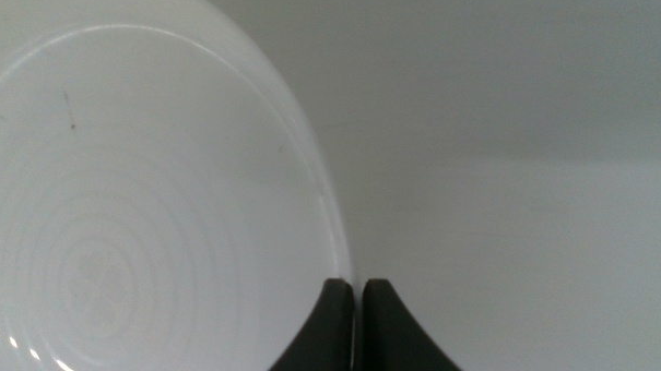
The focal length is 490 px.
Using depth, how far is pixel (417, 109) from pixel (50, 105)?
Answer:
135 mm
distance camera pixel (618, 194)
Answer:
179 mm
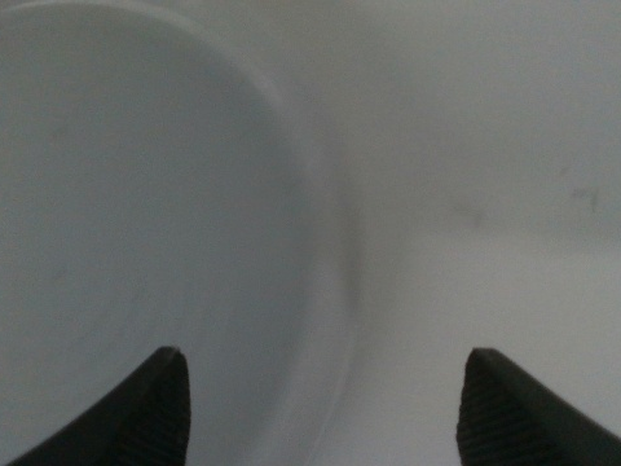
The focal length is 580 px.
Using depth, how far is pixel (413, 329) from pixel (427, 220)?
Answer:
32 mm
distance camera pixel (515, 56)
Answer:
182 mm
